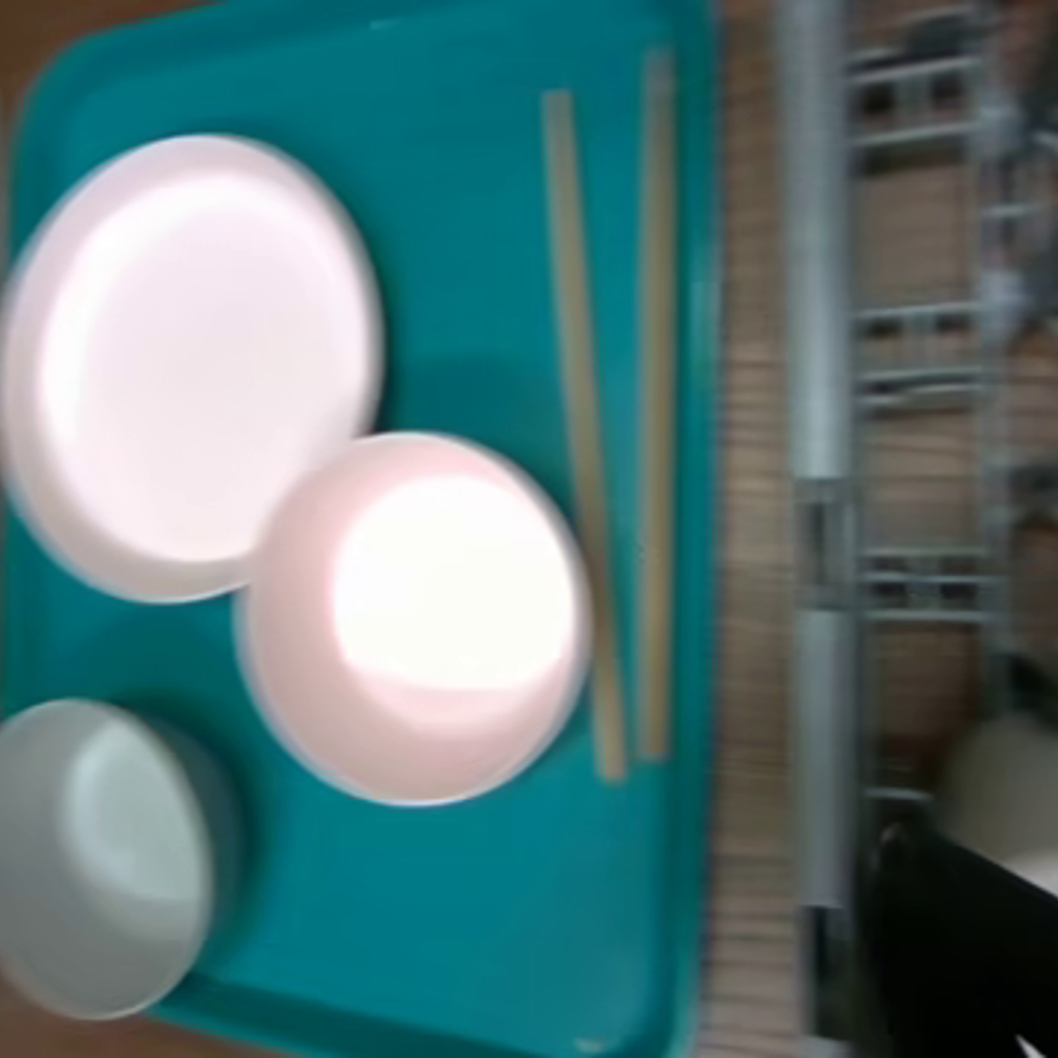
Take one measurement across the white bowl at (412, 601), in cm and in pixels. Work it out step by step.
True span ≈ 12.0 cm
Opposite edges: (350, 789), (486, 450)
Span in the image = √((486 - 350)² + (789 - 450)²) = 365 px
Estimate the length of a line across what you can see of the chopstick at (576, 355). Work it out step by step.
True span ≈ 24.0 cm
Opposite edges: (555, 91), (611, 780)
Span in the image = √((611 - 555)² + (780 - 91)²) = 691 px
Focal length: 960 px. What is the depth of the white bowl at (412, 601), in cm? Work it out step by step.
Depth = focal length × true span / span in the image = 960 × 12.0 / 365 = 31.6 cm
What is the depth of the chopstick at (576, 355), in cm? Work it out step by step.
Depth = focal length × true span / span in the image = 960 × 24.0 / 691 = 33.3 cm
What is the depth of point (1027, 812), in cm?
20.3
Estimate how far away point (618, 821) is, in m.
0.324
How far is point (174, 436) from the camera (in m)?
0.397
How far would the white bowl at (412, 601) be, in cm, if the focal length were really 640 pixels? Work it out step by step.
Depth = focal length × true span / span in the image = 640 × 12.0 / 365 = 21.0 cm
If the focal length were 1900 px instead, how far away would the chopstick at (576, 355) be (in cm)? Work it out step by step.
Depth = focal length × true span / span in the image = 1900 × 24.0 / 691 = 66.0 cm
